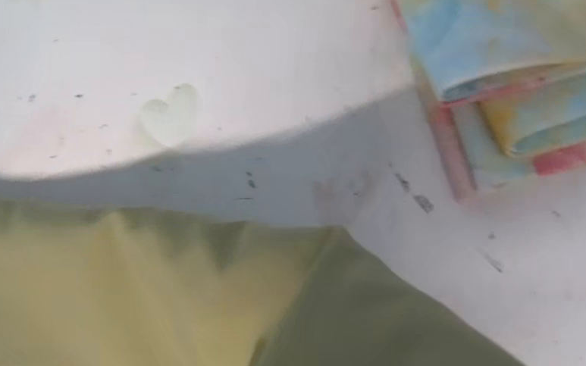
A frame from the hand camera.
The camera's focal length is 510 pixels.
**Question:** From where this photo was taken, how far away is the spot at (252, 276)? A rough figure will do.
**Answer:** About 8 in

**Question:** From where this photo was taken, how far away is the spot at (367, 57)? A rough figure will do.
**Answer:** About 10 in

**Question:** From where this photo was taken, how far away is the spot at (417, 177)? A rough figure will do.
**Answer:** About 9 in

